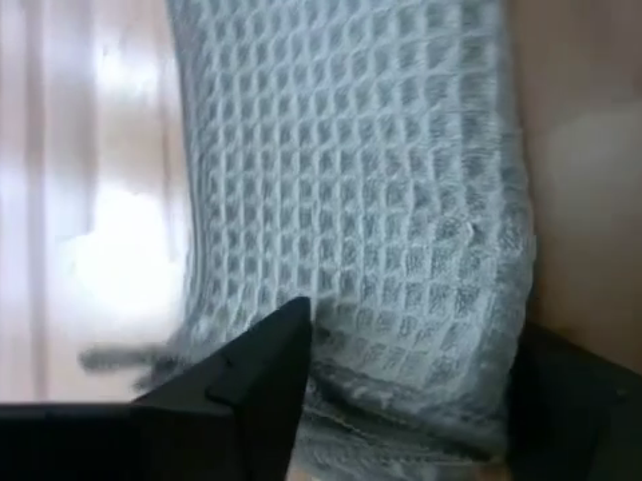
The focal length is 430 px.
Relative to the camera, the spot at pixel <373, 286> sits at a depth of 4 in.
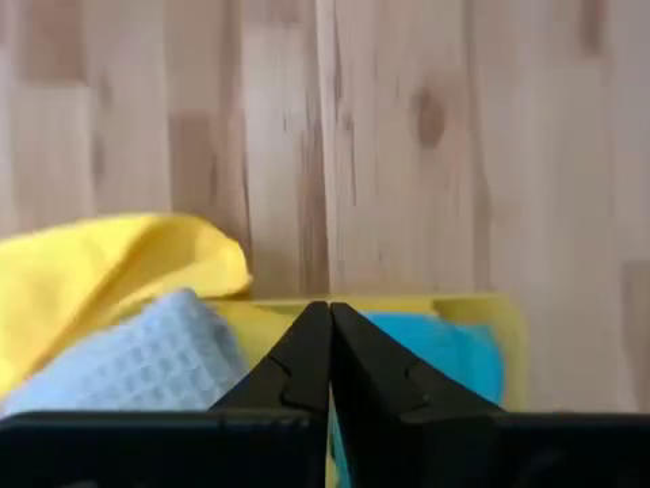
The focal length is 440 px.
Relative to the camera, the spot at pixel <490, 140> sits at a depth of 10 in.
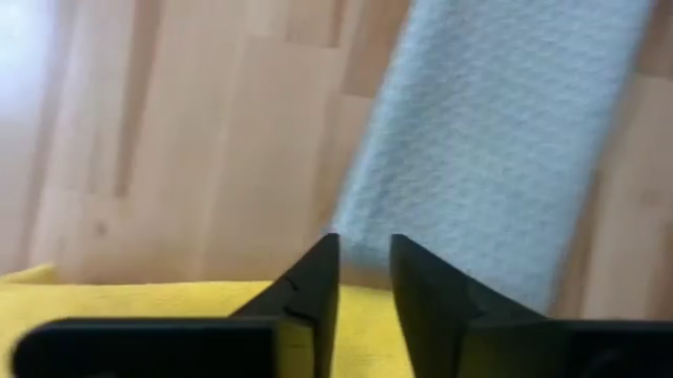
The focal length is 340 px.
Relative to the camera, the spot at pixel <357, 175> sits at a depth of 6 in.
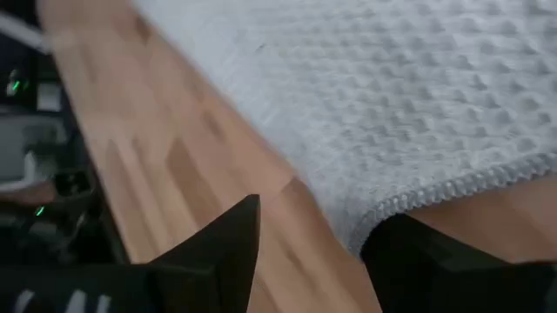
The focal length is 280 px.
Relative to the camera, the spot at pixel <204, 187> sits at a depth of 8 in.
